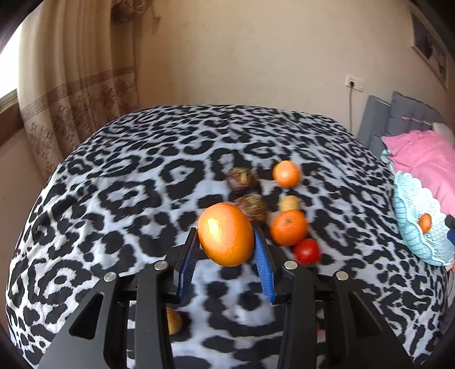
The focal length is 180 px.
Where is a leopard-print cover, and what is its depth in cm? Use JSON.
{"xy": [127, 197], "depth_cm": 20.9}
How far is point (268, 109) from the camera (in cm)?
47.1
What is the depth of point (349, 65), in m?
0.766
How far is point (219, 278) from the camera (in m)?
0.148
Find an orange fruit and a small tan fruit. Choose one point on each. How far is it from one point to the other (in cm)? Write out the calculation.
Orange fruit: at (225, 231), depth ~ 10.1 cm
Small tan fruit: at (174, 319), depth ~ 10.2 cm
Offset in the image plane ~ 8.5 cm
Depth offset = 10.2 - 10.1 = 0.1 cm
Total distance = sqrt(offset in the image plane**2 + depth offset**2) = sqrt(8.5**2 + 0.1**2) = 8.5 cm
